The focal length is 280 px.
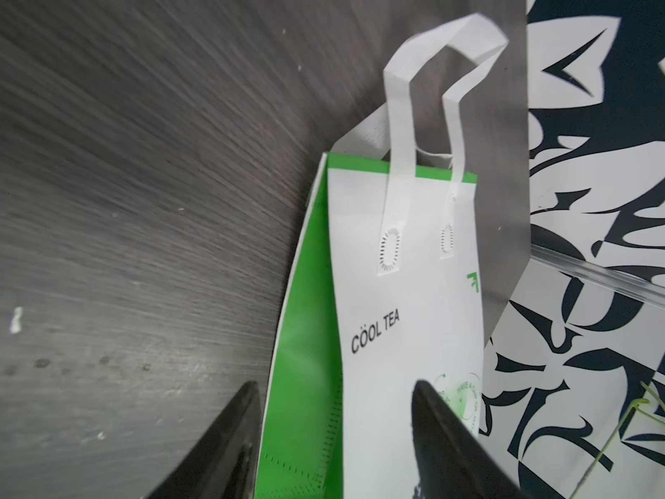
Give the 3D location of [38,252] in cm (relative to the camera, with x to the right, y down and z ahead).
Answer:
(-9.7, 0.1, 9.2)

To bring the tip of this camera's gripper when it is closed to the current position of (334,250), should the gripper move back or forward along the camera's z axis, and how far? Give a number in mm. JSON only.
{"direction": "forward", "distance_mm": 48}

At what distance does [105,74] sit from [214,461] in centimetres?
11.0

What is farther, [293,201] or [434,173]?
[434,173]

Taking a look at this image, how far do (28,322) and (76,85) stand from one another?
7.7cm

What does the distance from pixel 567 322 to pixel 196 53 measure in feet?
3.118

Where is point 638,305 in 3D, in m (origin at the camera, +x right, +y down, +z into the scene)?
(0.734, 0.125, 0.672)

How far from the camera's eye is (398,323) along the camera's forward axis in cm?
18.8

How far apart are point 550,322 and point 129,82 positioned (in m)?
0.958

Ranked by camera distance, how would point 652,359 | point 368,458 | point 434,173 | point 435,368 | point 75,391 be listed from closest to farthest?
point 75,391 → point 368,458 → point 434,173 → point 435,368 → point 652,359

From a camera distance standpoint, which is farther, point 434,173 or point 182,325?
point 434,173

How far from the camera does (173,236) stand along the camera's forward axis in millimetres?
119

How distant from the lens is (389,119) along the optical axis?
0.167 metres

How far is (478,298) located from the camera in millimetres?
275

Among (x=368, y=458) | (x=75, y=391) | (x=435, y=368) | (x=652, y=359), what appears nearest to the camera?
(x=75, y=391)

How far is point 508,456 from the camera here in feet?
2.345

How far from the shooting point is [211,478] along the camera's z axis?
0.203ft

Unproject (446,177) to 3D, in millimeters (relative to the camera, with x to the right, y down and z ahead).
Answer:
(88, -52, 214)

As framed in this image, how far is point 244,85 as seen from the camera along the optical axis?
0.116 metres

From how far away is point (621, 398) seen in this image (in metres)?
0.642

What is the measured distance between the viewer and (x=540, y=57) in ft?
1.036

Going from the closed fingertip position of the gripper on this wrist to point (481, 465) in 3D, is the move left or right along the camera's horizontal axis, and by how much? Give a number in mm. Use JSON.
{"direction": "right", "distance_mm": 33}

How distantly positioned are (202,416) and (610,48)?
0.471 metres

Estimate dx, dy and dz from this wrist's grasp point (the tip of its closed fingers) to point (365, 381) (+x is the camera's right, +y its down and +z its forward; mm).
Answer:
(20, 25, 68)

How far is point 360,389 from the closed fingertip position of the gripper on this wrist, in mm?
74

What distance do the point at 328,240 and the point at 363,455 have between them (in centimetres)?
12.4

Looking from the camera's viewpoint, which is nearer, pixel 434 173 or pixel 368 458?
pixel 368 458
